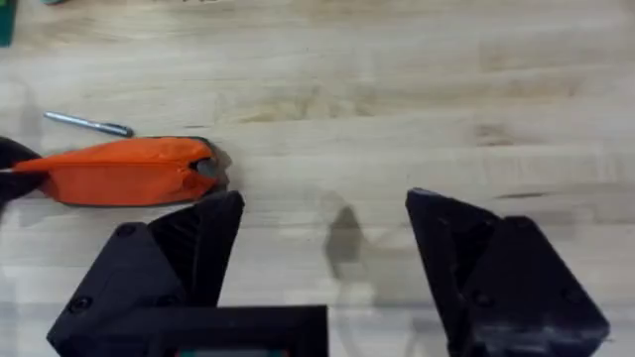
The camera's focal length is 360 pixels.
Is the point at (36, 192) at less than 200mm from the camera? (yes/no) No.
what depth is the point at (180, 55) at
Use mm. 505mm.
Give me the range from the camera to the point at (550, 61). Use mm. 419mm.
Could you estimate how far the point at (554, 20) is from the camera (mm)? 428mm.
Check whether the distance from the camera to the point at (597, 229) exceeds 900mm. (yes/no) No.
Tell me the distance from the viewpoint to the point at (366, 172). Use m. 0.430m.
